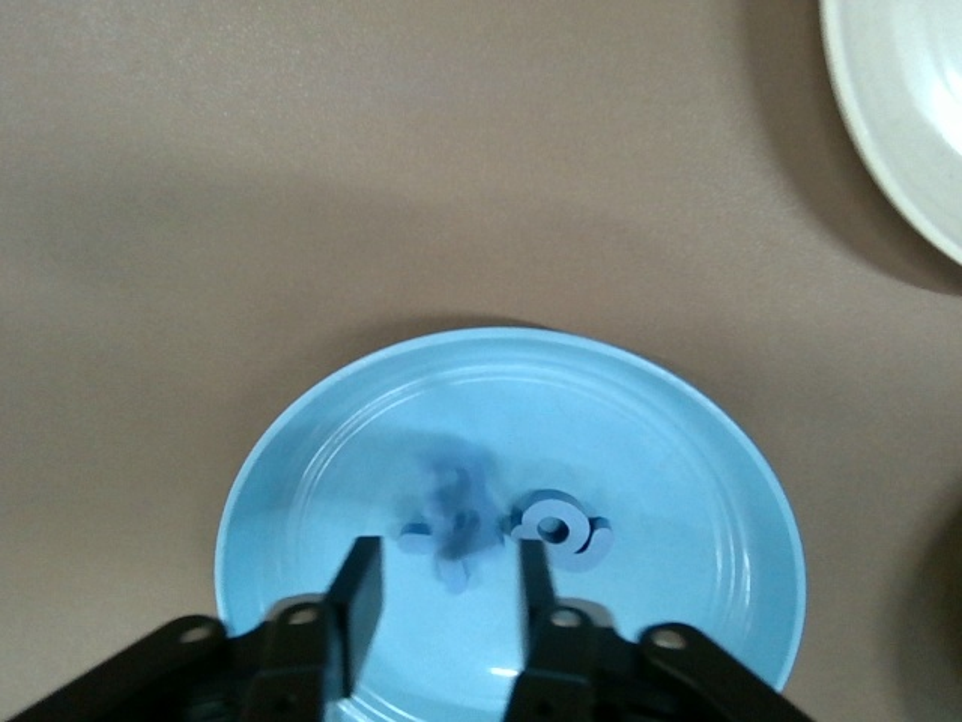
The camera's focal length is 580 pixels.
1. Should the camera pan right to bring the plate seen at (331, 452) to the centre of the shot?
no
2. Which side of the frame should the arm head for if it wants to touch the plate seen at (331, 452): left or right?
left
